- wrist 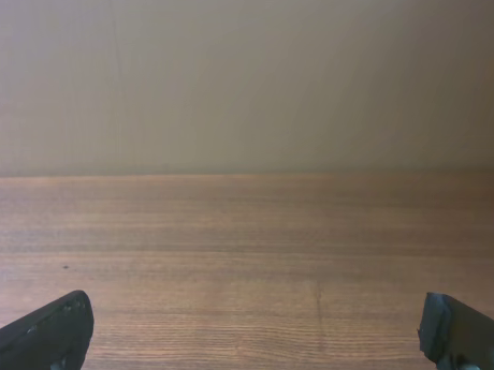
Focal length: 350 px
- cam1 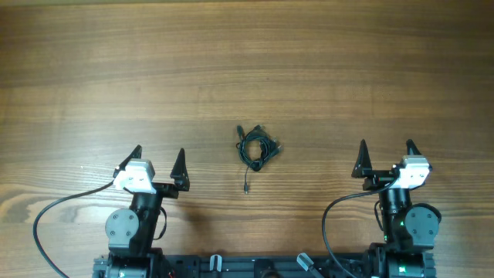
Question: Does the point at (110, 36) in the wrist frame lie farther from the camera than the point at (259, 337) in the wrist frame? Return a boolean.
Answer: true

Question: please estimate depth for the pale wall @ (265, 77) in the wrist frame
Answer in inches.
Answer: 22.7 inches

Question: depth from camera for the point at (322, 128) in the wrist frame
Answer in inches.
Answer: 24.0 inches

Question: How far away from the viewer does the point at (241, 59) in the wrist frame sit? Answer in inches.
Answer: 22.2 inches

